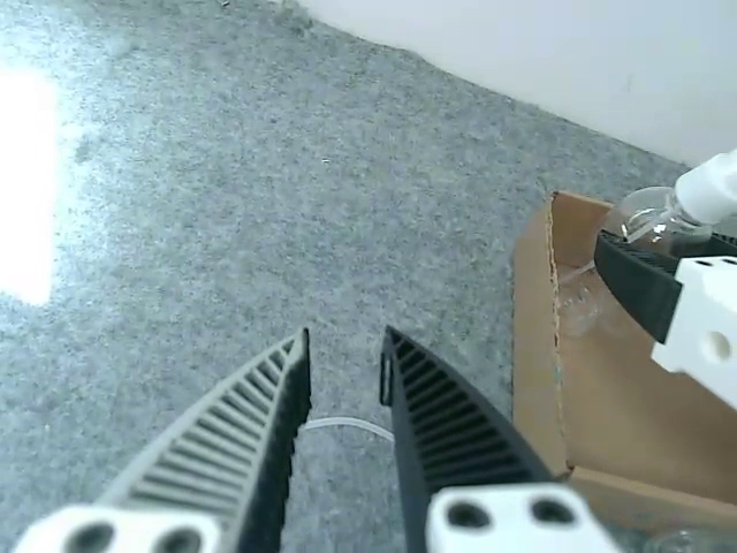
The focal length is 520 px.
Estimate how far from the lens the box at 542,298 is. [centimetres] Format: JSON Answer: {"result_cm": 27.1}
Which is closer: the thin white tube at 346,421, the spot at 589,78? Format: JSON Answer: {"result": "thin white tube at 346,421"}
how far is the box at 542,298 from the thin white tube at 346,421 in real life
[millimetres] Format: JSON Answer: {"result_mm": 121}
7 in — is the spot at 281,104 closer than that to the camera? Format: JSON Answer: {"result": false}
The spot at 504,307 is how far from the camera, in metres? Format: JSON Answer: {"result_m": 0.282}
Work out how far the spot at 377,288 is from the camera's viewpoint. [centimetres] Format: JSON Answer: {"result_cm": 26.7}
